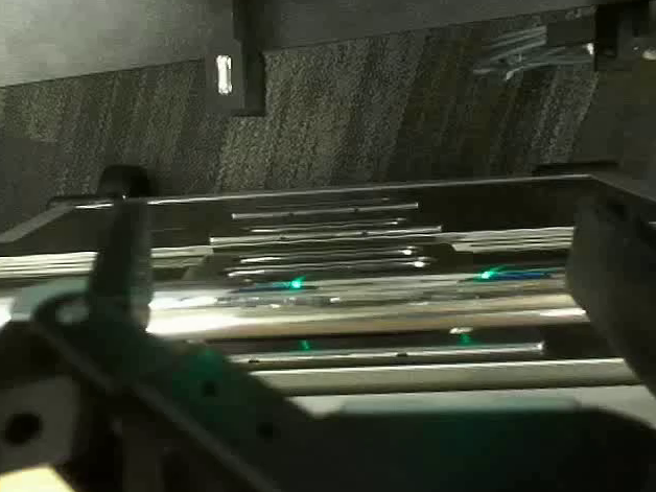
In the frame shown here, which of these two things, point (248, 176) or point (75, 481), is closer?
point (75, 481)

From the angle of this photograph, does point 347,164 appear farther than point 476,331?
Yes

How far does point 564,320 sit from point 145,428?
0.25 m

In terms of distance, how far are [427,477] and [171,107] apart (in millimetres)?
1149

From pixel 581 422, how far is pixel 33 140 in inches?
48.00

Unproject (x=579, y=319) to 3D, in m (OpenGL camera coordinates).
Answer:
(0.098, -0.028, -0.318)

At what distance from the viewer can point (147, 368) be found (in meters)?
0.09

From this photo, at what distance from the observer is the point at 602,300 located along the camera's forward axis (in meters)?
0.15

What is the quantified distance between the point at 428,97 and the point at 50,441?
109.3 centimetres

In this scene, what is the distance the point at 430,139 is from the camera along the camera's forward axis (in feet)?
3.85

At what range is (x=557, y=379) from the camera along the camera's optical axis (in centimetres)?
32.3

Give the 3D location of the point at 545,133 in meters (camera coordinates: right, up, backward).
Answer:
(0.318, 0.168, -1.167)

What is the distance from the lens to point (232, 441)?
0.267ft

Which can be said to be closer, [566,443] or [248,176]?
[566,443]

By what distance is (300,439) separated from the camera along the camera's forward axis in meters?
0.08

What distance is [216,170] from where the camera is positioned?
119.2 centimetres

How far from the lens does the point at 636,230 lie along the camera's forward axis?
0.487ft
